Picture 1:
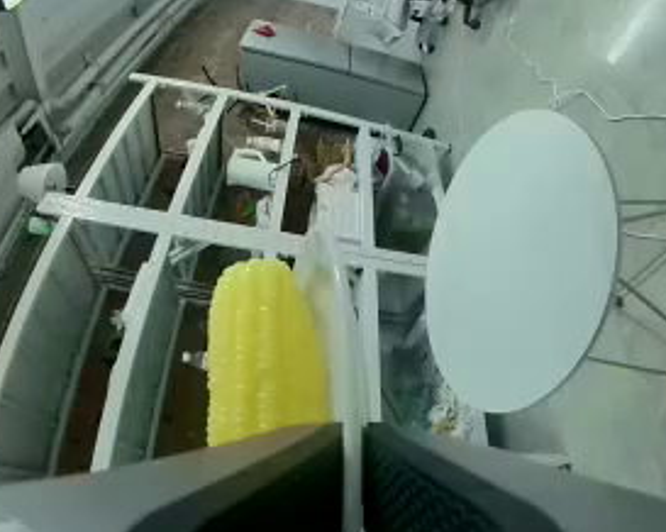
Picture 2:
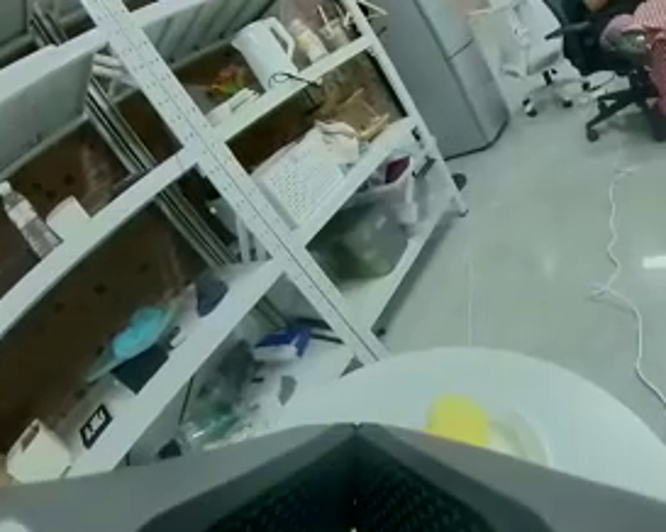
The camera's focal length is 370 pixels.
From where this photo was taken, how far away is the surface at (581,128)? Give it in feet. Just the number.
5.7
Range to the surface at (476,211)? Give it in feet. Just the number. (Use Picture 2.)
5.7
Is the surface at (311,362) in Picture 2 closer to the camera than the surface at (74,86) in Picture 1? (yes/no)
yes
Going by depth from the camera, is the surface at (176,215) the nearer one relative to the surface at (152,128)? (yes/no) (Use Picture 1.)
yes
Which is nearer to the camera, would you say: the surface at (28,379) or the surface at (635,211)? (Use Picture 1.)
surface at (635,211)
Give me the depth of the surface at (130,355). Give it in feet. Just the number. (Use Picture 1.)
3.6
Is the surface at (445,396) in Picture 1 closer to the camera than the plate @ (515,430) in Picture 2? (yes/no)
no
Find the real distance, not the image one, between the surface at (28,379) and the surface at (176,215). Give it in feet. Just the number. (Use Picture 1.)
2.8
